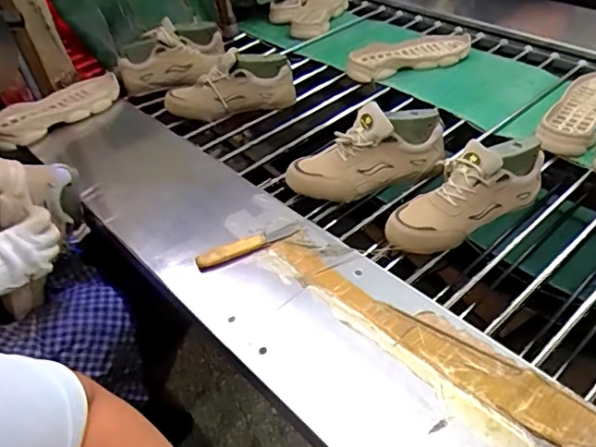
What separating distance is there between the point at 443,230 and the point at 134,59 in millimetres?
845

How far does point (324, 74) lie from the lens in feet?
4.212

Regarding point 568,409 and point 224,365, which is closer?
point 568,409

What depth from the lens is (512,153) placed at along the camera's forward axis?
0.781m

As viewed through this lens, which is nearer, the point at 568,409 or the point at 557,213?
the point at 568,409

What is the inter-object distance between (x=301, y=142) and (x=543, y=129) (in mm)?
485

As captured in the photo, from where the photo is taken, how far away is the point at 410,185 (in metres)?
0.939

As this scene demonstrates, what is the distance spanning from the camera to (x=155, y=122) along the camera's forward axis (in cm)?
119.3

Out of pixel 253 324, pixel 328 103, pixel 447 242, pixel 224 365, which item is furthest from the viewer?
pixel 224 365

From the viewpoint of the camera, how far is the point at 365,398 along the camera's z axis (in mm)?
604

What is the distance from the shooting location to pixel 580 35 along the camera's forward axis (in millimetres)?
1327

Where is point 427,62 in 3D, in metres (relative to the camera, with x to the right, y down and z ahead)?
(0.314, -0.392, 1.249)

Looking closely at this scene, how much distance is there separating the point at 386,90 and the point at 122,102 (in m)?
0.597

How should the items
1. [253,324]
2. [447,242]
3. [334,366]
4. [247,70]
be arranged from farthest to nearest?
[247,70], [447,242], [253,324], [334,366]

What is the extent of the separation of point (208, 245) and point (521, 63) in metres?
0.885

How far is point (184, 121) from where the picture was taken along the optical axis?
1169mm

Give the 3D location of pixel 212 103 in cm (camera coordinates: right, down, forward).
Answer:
(-18.0, -25.5, 112.8)

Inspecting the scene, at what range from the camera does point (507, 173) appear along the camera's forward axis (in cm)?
78.0

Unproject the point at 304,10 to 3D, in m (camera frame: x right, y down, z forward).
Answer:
(0.019, -0.591, 1.452)

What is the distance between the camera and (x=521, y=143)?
0.802 m

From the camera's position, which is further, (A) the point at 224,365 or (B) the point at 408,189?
(A) the point at 224,365

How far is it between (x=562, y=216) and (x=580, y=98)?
0.327 m

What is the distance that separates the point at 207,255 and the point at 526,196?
51.3 centimetres
